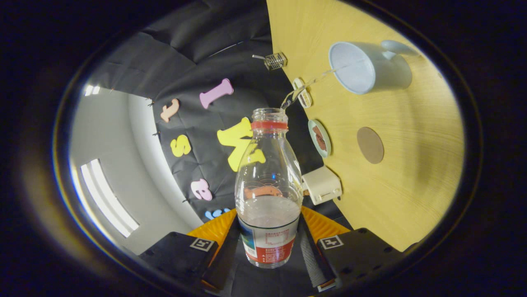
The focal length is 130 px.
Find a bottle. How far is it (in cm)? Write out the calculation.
Position in the image: (268, 188)
Endpoints: (235, 191), (301, 184)
Size in the image = √((301 − 235)² + (191 − 184)²) = 66 px
Real size ≈ 5.5 cm
Depth = focal length × real size ÷ size in the image = 130 × 5.5 ÷ 66 = 10.8 cm
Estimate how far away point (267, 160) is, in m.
0.103
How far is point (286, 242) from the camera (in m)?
0.102
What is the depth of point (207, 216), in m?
1.234
